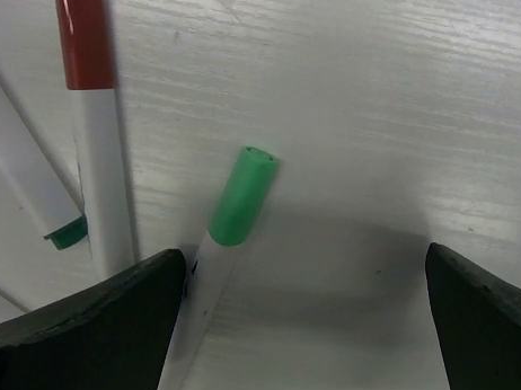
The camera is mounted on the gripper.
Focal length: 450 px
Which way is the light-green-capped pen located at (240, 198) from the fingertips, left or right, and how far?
left by 2.0 cm
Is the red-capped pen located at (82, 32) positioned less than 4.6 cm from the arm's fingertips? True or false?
false
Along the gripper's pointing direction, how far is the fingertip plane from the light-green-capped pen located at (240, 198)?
0.9 cm
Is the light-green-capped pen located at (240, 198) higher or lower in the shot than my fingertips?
higher
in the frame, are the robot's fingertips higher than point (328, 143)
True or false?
false
